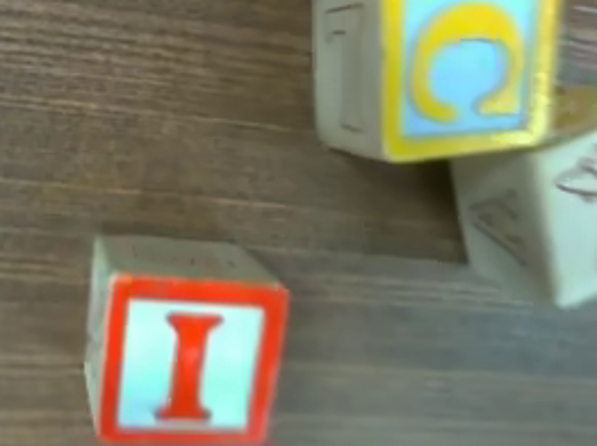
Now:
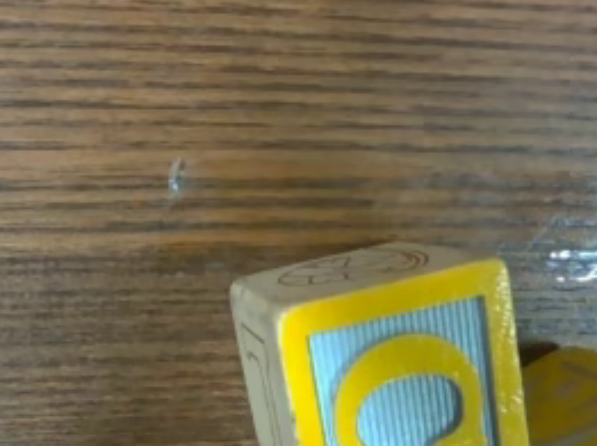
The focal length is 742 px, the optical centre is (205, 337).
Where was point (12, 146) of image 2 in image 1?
out of view
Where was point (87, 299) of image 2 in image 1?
out of view
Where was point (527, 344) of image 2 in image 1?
hidden
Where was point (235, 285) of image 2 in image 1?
out of view
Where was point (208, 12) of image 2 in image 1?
out of view
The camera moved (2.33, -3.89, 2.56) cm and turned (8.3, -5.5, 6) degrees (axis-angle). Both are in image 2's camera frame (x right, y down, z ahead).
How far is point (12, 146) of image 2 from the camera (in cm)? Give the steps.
Same point in image 1: out of view, so can't triangulate
Estimated depth: about 10.6 cm
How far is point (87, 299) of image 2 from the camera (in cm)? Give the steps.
Same point in image 1: out of view, so can't triangulate
Estimated depth: about 11.2 cm
